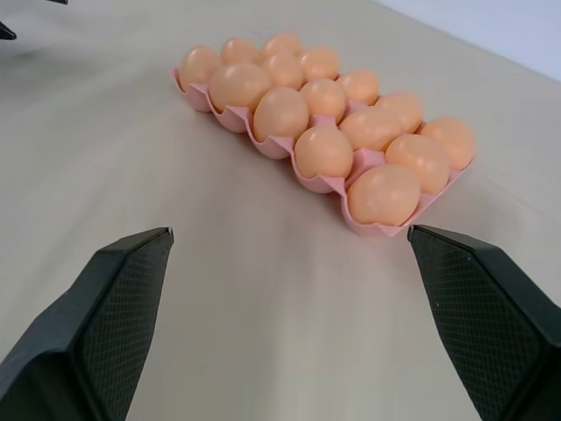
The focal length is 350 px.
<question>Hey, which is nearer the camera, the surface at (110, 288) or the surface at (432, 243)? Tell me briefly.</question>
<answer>Closer: the surface at (110, 288)</answer>
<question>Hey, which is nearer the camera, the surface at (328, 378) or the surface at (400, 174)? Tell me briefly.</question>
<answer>Closer: the surface at (328, 378)</answer>
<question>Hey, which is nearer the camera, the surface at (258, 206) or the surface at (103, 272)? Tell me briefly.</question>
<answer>Closer: the surface at (103, 272)</answer>
